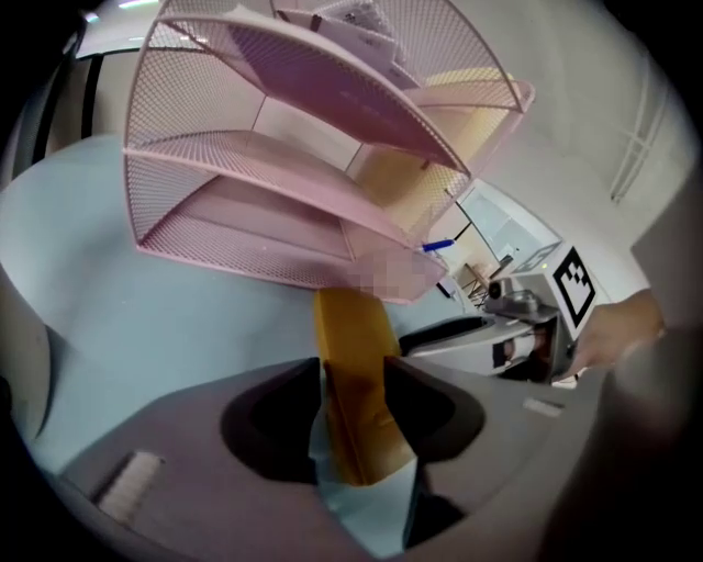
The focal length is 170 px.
Input: For the spot at pixel x=300, y=197 and the spot at pixel x=346, y=280, which is farther from the camera?
Output: The spot at pixel x=346, y=280.
Input: The spot at pixel x=229, y=232 or the spot at pixel x=221, y=197: which one is farther away from the camera?
Output: The spot at pixel x=221, y=197.
Input: Is distance camera to the spot at pixel x=324, y=388 smaller than 6 cm? Return a boolean.
Output: False
Input: I'd like the distance from the camera to the spot at pixel x=464, y=362. (in centimetres) Roughly is fine.
Output: 9 cm.
